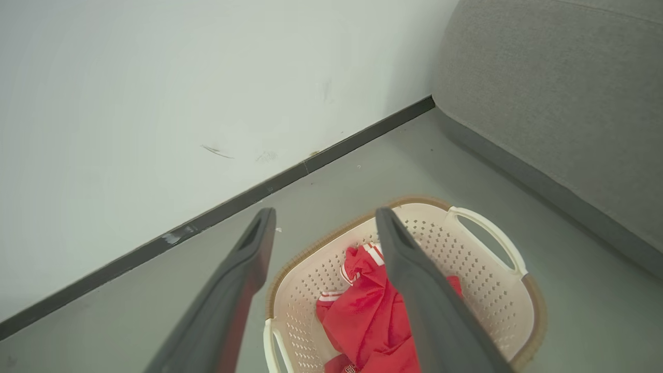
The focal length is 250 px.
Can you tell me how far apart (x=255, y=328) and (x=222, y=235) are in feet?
0.73

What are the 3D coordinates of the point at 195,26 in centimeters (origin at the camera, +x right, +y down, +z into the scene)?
(-19.2, -21.9, 35.2)

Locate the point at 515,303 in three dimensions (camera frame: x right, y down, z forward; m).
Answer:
(0.210, 0.140, 0.278)

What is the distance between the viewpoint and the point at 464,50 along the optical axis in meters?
0.41

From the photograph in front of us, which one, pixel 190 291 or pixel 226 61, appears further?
pixel 190 291

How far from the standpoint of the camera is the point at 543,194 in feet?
1.39

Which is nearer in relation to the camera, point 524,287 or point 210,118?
point 524,287

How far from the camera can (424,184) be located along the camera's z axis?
0.55 meters

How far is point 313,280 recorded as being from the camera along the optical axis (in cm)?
37.4

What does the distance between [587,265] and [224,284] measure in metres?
0.56

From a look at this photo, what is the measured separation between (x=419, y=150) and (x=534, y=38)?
325 mm

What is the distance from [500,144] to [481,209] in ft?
0.43

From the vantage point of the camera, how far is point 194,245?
56.2 centimetres

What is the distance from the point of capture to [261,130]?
1.656ft

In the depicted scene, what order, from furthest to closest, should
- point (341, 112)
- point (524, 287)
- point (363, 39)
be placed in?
1. point (341, 112)
2. point (363, 39)
3. point (524, 287)

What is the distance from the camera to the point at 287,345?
29.3cm

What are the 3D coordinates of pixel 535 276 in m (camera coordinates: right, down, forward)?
(0.332, 0.156, 0.394)

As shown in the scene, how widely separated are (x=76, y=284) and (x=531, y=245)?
0.91 meters

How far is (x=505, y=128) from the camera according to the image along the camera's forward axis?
401 mm

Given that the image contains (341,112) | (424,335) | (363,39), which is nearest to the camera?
(424,335)

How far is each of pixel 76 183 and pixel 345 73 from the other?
516 millimetres

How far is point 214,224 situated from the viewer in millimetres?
590

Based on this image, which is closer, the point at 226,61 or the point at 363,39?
the point at 226,61
